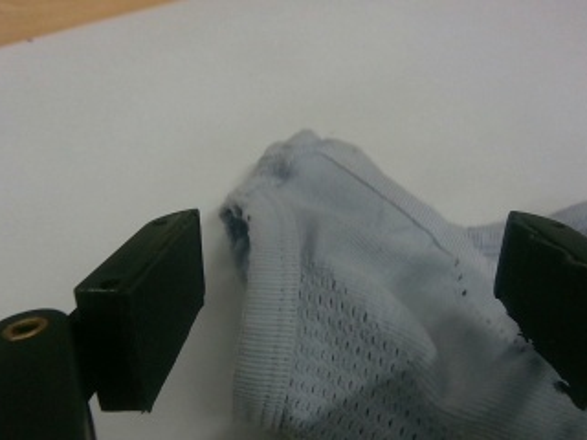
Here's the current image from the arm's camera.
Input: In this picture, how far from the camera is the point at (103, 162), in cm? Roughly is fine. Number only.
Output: 19
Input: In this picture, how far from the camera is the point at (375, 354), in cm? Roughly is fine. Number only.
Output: 10
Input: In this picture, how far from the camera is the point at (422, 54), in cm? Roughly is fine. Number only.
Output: 26
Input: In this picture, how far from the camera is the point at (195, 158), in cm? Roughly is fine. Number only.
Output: 19
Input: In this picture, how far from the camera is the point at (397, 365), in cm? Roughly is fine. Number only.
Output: 10
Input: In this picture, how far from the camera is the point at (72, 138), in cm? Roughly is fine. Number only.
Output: 19
